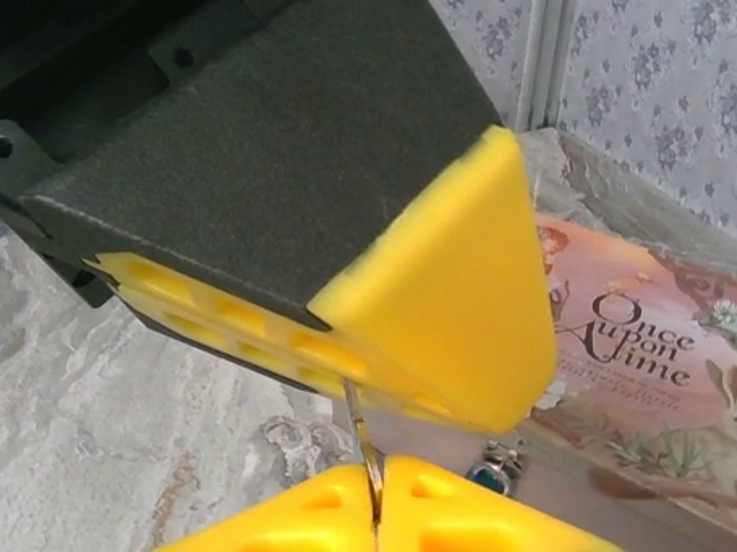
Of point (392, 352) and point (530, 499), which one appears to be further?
point (530, 499)

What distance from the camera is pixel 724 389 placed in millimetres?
309

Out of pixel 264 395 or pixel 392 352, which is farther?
pixel 264 395

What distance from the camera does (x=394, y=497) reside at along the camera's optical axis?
0.258ft

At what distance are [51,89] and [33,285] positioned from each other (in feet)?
1.611

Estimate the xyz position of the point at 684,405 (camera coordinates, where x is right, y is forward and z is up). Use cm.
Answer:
(15.1, 30.2, -6.2)

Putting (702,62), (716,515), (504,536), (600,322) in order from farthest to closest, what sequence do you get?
(702,62) > (600,322) > (716,515) > (504,536)

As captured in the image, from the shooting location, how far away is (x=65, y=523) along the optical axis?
0.349m

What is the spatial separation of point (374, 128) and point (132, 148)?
0.094 ft

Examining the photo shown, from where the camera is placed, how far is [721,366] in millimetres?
321

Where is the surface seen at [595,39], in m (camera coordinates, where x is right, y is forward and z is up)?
(0.255, 0.699, 0.266)

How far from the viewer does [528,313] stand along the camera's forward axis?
87mm

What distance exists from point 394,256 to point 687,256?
54.3cm

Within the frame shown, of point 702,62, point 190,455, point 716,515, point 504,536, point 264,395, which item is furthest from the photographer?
point 702,62

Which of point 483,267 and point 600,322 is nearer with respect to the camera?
point 483,267

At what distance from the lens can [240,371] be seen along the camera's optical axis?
1.439ft

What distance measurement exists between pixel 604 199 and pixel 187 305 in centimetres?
59.5

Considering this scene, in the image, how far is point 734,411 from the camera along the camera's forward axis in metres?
0.298

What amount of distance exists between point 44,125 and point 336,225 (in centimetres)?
4.4

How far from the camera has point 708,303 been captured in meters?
0.360

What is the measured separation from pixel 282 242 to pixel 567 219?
55.8 cm

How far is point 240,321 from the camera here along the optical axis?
0.289 feet

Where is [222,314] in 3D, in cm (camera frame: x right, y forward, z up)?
(-2.0, 8.7, -0.5)
